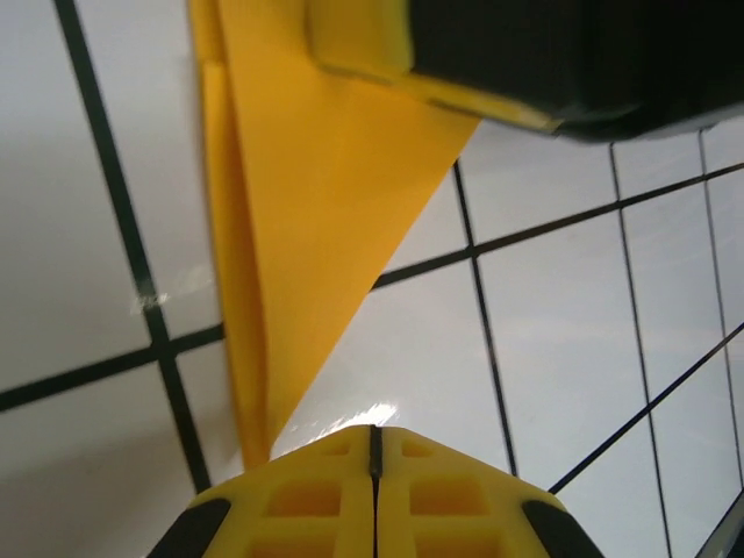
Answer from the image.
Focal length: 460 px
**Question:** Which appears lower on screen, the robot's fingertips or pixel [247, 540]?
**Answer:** Pixel [247, 540]

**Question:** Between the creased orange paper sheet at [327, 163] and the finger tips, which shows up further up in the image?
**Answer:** The creased orange paper sheet at [327, 163]

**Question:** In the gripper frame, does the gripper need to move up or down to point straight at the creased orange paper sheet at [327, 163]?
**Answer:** Up

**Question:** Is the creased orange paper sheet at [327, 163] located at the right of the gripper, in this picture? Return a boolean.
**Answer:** False

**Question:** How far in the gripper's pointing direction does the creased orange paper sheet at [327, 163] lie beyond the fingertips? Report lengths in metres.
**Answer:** ~0.056 metres

